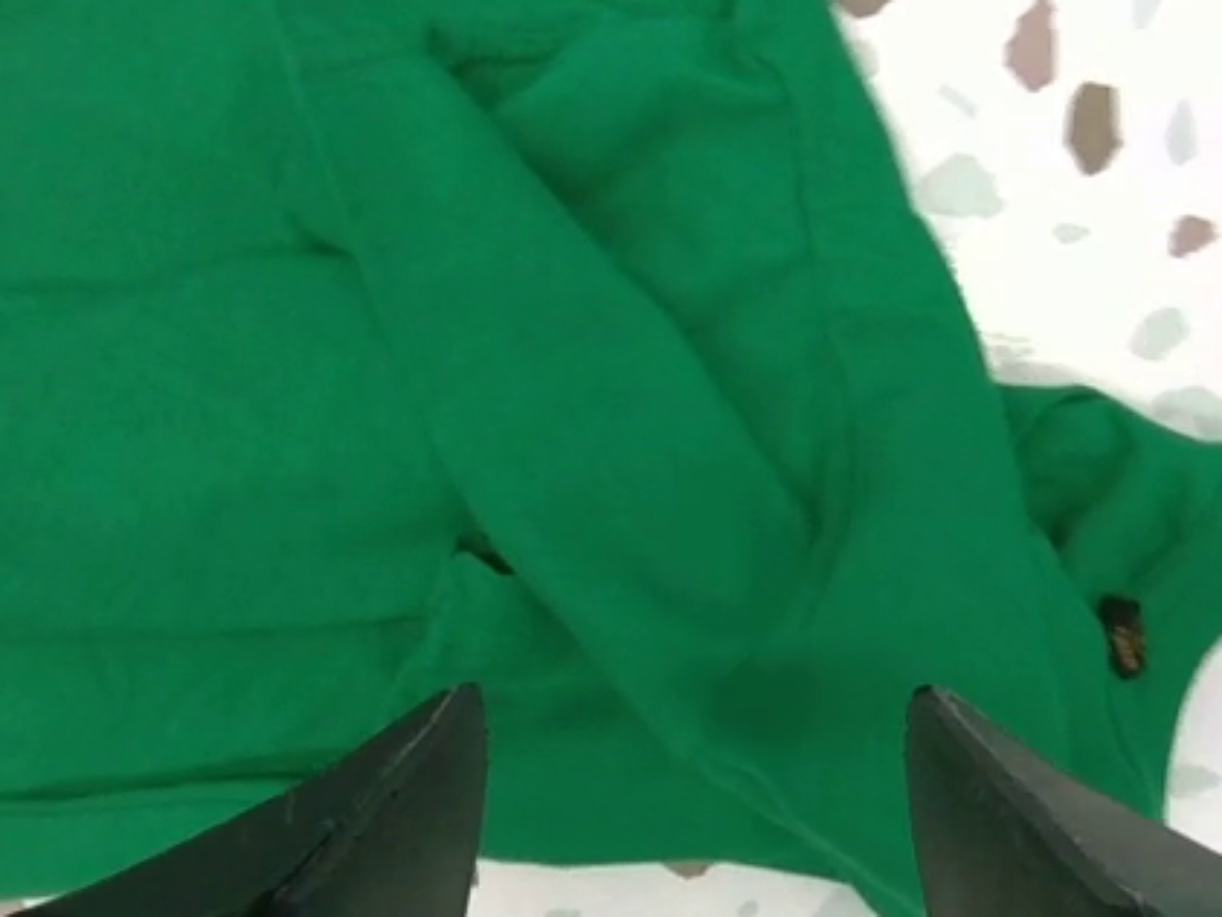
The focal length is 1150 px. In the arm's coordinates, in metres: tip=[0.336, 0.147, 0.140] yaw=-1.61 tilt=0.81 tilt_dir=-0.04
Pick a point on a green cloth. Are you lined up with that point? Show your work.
Green cloth: pixel (326, 294)
Spot straight below the gripper: (697, 646)
Offset right in the image ≈ -0.084 m
Offset up in the image ≈ 0.075 m
Image right, in the arm's axes = (cos(yaw), sin(yaw)) = (cos(-1.61), sin(-1.61)) = (-0.039, -0.999)
Image up, in the arm's axes = (-sin(yaw), cos(yaw)) = (0.999, -0.039)
Move = offset right × image right + offset up × image up = -0.084 × (-0.039, -0.999) + 0.075 × (0.999, -0.039) = (0.078, 0.081) m
Target = tip + move = (0.336, 0.147) + (0.078, 0.081) = (0.414, 0.228) m
Length of the move = √(0.078² + 0.081²) = 0.112 m
Lined up (within 0.02 m)? 0.112 ≥ 0.02, so no
